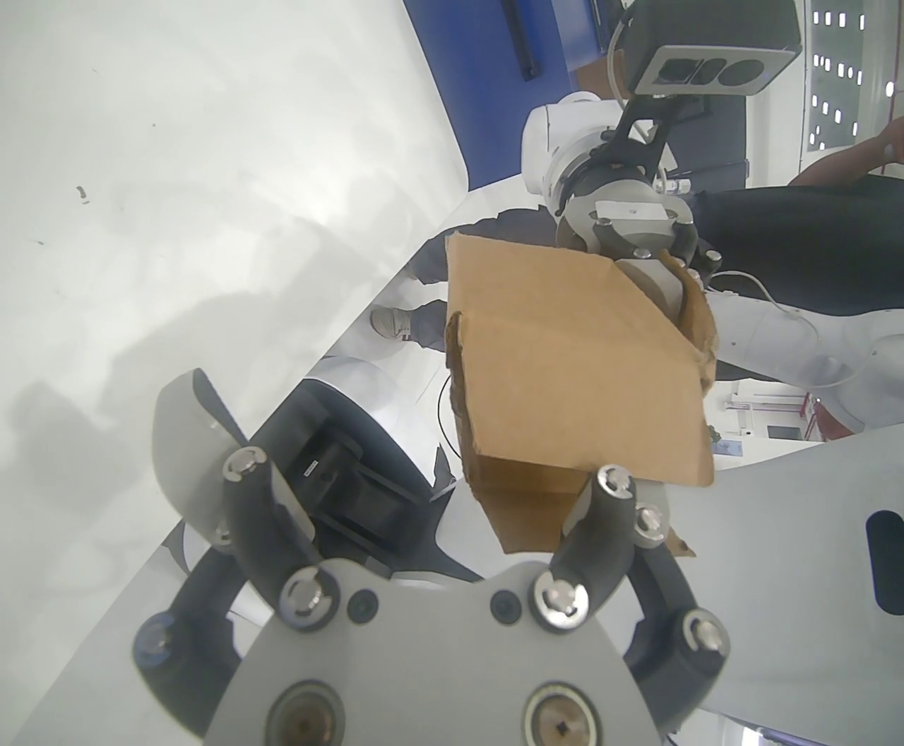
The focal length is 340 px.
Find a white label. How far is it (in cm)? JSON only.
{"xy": [616, 210], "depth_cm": 19.6}
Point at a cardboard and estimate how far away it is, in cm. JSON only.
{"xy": [573, 376], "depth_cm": 9.4}
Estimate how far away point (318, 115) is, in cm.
35.4
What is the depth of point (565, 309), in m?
0.108
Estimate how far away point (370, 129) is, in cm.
41.3
